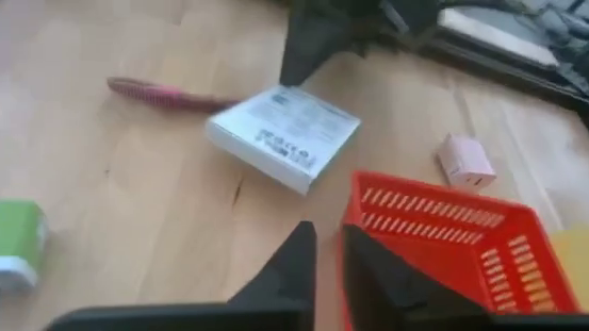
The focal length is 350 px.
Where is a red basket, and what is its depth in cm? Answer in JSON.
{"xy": [469, 237], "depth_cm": 27.8}
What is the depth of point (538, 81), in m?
0.516
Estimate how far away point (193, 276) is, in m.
0.210
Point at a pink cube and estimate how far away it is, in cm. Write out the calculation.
Location: (469, 171)
Opposite edges: (444, 171), (485, 152)
Apparent size = sqrt((485 - 444)^2 + (171 - 152)^2) = 45 px
True size: about 4.3 cm
Distance = focal length * true size / apparent size = 350 * 4.3 / 45 = 33.4 cm
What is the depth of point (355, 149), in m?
0.322
